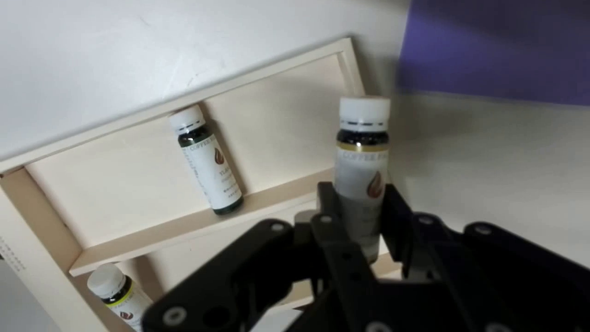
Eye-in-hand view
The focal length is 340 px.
what is distance of the point at column 253, row 56 to the camera
Roughly is fine. Answer: Approximately 228mm.
Find the depth of the small white-capped bottle located at column 362, row 157. Roughly is fine. Answer: Approximately 151mm.
Judging from the image, how far is the point at column 483, row 36 from the point at column 227, row 234? Roughly is fine. Answer: Approximately 235mm.
